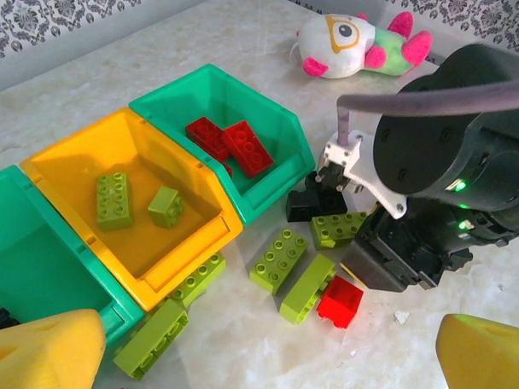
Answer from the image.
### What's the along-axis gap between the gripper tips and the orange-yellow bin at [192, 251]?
Around 19 centimeters

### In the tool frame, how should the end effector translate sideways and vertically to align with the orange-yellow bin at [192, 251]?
7 centimeters to the left, then 10 centimeters down

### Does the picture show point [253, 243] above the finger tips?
Yes

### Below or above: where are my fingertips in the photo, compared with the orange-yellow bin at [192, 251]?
Below

